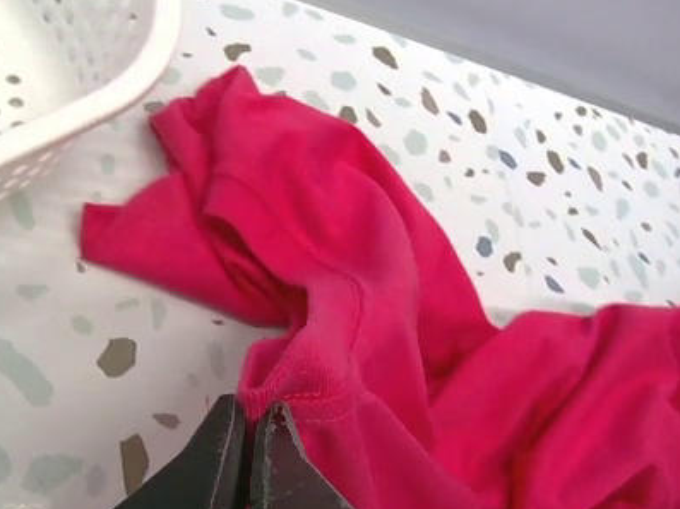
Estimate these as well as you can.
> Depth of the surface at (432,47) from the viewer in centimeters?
47.8
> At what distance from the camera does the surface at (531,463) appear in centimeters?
32.2
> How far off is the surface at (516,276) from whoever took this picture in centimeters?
41.8
